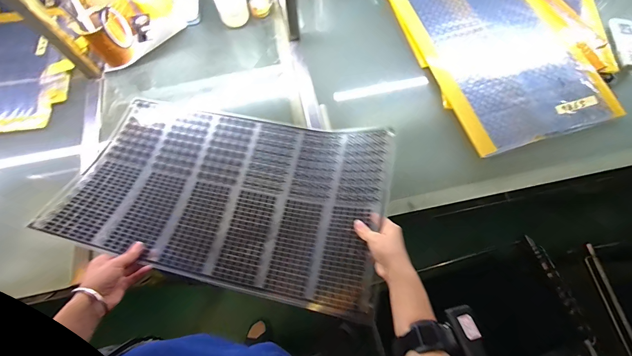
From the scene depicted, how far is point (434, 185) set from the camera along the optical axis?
61.3cm

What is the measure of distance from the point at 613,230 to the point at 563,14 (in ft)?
3.003

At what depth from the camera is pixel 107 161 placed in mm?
637

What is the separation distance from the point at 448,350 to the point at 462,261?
872mm

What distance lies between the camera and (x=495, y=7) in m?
0.793

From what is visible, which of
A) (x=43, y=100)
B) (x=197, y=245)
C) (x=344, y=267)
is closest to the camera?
(x=344, y=267)

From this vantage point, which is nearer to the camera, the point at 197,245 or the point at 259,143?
the point at 197,245

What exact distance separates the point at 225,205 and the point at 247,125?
0.195 m

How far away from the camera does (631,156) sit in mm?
628

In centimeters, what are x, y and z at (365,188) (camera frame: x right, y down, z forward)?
(9.6, 2.0, 56.2)

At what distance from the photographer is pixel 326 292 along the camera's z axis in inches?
19.88

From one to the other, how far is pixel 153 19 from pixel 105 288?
0.689 metres

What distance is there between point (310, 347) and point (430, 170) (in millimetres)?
1013

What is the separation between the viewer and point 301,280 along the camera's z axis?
53.2 centimetres

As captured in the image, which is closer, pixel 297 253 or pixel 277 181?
pixel 297 253

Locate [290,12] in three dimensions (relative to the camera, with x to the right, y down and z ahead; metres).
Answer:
(-0.060, -0.394, 0.696)

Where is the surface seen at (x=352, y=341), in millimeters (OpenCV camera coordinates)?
(150, 678, 1209)

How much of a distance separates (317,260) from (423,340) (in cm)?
22.5

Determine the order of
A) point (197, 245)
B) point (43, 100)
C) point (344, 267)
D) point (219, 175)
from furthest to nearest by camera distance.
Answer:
point (43, 100) > point (219, 175) > point (197, 245) > point (344, 267)

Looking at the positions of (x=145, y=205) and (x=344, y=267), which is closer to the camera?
(x=344, y=267)

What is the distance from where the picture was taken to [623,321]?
1.040 meters

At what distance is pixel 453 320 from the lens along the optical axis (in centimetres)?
37.7

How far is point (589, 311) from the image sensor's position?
1.074m
